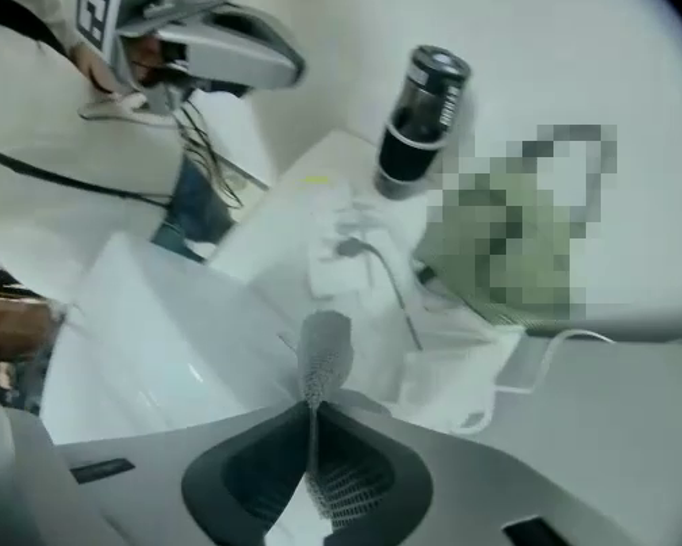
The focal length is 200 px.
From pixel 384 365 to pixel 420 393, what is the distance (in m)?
0.097

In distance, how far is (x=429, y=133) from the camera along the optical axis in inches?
10.24

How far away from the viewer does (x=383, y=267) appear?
13.73 inches

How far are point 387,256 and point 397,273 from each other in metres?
0.032

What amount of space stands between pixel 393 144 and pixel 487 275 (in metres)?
0.250

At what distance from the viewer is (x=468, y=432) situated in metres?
0.350

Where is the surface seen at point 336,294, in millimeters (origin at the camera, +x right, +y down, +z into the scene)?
(-7, 35, 334)

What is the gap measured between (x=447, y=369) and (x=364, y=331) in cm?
18.0

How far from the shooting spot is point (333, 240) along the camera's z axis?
34.8cm

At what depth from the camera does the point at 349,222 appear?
0.356m

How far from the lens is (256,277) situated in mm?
326

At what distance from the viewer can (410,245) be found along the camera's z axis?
0.365 meters

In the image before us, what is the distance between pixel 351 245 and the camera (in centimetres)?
34.8

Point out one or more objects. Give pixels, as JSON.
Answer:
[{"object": "grey mesh cloth", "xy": [322, 348]}, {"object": "microwave", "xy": [154, 343]}]

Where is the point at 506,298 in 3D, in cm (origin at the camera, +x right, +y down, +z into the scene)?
(27.9, 3.6, 29.7)
